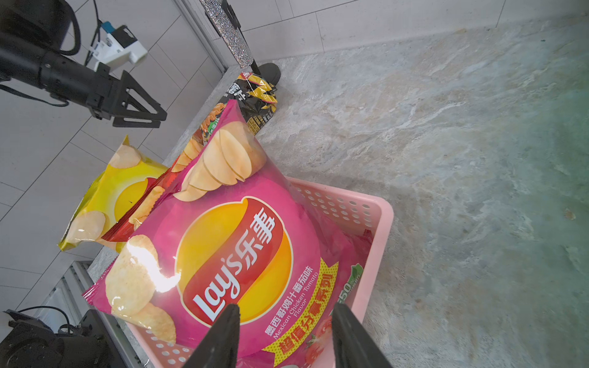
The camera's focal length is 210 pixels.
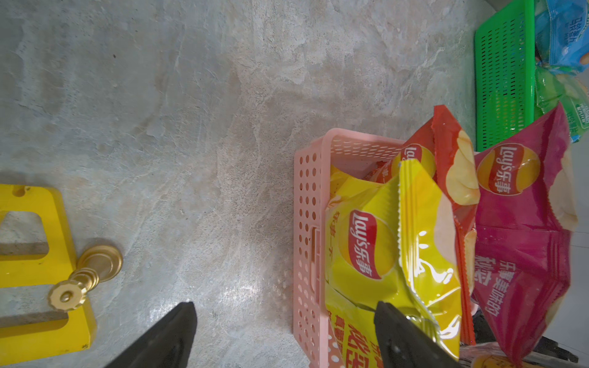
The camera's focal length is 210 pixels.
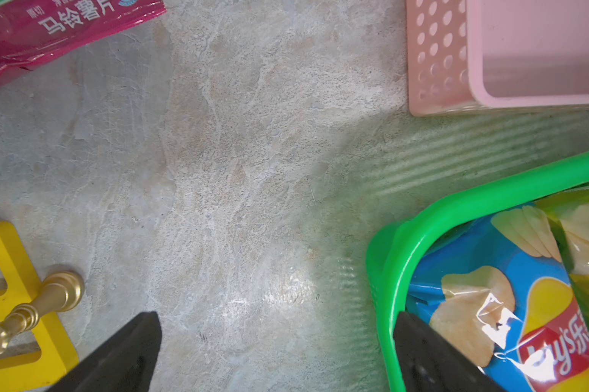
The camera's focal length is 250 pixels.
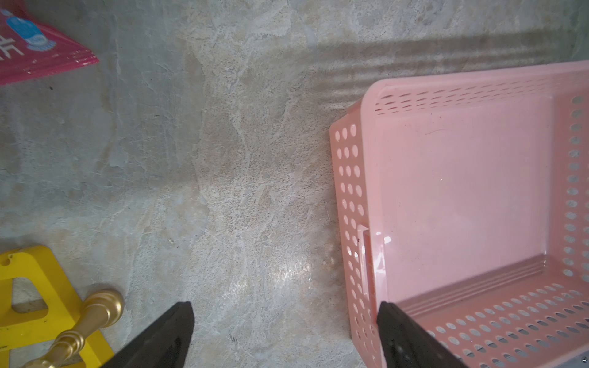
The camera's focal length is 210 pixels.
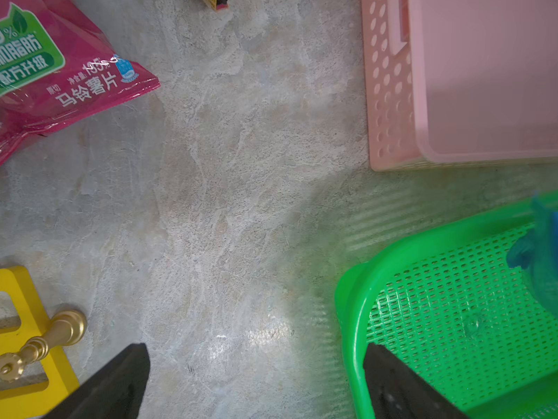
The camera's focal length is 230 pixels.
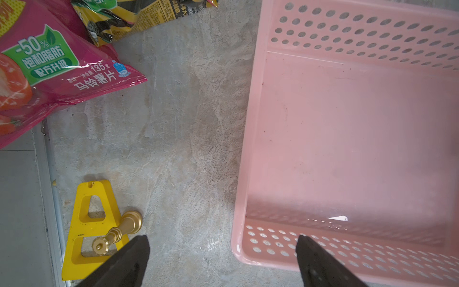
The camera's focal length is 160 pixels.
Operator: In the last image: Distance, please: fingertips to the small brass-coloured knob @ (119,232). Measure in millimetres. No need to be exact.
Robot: 166 mm from the fingertips.
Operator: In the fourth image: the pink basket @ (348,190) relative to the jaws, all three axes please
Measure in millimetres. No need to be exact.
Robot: Move 55 mm right, 7 mm up and 101 mm forward.
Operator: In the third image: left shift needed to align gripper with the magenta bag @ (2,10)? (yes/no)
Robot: yes
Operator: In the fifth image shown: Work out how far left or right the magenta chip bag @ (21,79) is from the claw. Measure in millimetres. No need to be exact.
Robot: 164 mm left, roughly.
